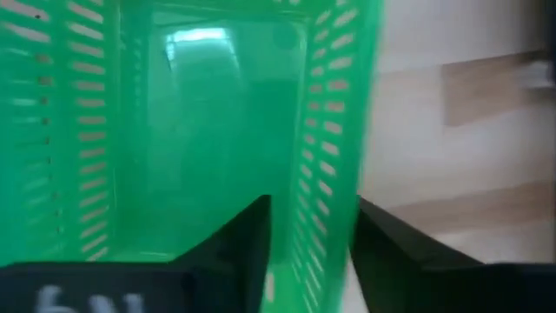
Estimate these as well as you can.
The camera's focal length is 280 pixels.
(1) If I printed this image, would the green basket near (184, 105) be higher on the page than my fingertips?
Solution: yes
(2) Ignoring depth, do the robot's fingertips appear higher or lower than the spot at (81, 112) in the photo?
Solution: lower
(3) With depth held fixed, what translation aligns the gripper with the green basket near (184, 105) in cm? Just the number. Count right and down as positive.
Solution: -5.7, -3.2
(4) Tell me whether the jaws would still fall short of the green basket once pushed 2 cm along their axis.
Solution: yes
